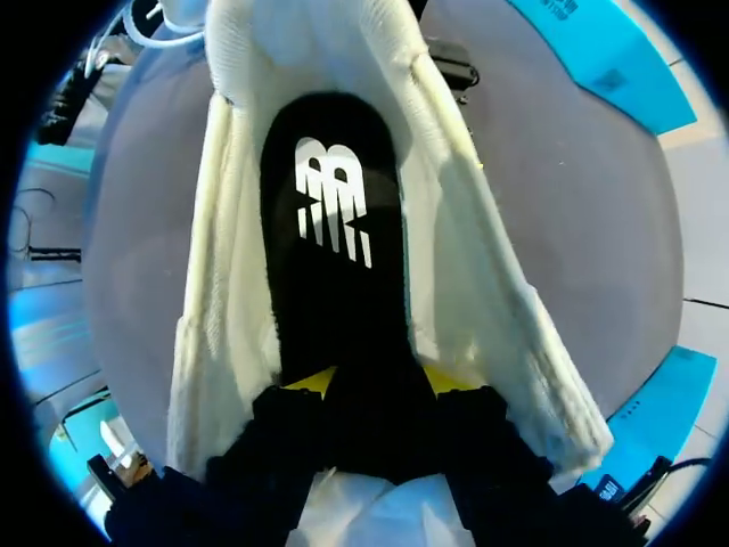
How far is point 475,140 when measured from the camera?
131 millimetres

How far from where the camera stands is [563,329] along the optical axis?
0.14m

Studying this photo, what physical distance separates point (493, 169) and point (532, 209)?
0.04m

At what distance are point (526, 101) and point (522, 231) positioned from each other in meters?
0.12

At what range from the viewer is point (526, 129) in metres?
0.13

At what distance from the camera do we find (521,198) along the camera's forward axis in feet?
0.44

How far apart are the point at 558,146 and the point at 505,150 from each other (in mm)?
64

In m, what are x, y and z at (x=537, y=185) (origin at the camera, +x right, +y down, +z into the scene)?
(0.111, -0.068, 0.135)

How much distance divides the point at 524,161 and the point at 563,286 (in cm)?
9.6

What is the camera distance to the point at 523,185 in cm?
13.4

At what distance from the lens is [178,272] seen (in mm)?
127

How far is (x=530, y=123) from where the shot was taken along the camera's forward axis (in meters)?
0.13

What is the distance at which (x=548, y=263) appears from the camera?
139mm

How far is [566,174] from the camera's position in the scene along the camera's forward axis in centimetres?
13.5

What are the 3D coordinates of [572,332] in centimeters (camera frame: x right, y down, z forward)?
(15.3, 4.2, 14.3)

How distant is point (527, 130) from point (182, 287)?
0.28m

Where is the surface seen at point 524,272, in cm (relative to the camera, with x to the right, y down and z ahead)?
(9.4, -0.5, 13.7)

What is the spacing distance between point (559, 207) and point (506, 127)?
72mm
